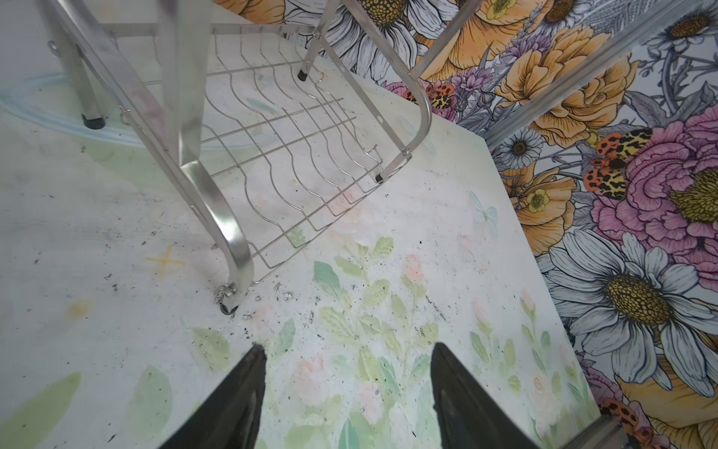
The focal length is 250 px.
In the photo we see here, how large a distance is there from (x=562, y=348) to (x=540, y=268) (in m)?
0.217

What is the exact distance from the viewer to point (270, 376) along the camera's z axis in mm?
246

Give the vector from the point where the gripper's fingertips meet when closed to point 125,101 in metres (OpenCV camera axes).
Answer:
(-0.121, -0.109, 0.040)

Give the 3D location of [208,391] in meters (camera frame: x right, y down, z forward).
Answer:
(-0.124, 0.141, 0.218)

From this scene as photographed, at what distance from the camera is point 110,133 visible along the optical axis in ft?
0.859

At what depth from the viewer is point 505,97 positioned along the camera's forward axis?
724 millimetres

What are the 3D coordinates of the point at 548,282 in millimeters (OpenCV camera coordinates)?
(537, 166, 682)

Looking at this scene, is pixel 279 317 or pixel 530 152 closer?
pixel 279 317

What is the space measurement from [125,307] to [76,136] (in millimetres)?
168

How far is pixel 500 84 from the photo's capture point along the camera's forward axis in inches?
26.84

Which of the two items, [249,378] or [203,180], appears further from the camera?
[203,180]

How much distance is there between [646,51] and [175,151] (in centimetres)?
97.1

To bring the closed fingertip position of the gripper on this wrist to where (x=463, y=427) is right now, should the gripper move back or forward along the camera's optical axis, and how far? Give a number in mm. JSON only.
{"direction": "back", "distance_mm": 21}

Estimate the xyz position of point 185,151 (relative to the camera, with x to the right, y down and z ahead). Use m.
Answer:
(-0.086, -0.032, 0.131)

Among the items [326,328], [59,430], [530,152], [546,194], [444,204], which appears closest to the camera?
[59,430]

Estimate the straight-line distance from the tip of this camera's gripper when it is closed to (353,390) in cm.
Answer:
22.8

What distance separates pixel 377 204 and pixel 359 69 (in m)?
0.331

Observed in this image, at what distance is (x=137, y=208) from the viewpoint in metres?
0.246

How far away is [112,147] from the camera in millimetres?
257

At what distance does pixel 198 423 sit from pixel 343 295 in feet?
0.880

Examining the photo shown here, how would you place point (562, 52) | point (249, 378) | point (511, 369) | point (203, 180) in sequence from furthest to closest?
point (562, 52) > point (511, 369) > point (203, 180) > point (249, 378)

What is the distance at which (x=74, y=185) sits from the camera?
0.752ft

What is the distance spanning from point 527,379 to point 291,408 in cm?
42.7

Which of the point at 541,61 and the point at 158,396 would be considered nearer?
the point at 158,396

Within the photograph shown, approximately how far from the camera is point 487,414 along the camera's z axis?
63 mm

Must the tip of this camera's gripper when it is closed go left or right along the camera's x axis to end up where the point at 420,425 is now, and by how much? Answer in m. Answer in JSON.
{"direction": "right", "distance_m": 0.084}

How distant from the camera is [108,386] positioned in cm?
19.0
